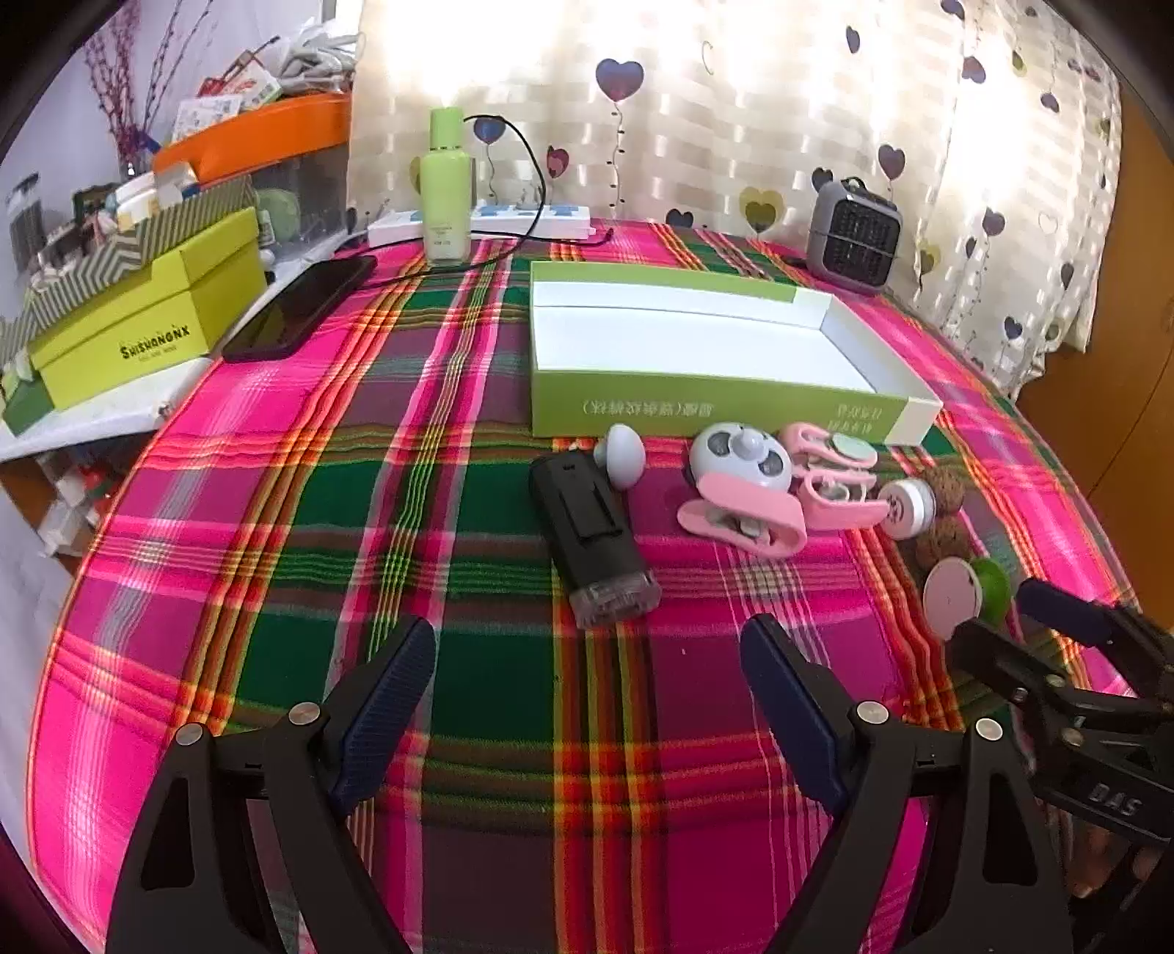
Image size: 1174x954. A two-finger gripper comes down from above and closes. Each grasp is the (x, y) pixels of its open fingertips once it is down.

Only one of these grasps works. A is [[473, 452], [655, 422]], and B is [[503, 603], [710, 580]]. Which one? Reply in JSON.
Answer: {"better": "B", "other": "misses"}

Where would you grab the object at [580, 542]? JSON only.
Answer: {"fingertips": [[516, 547], [641, 522]]}

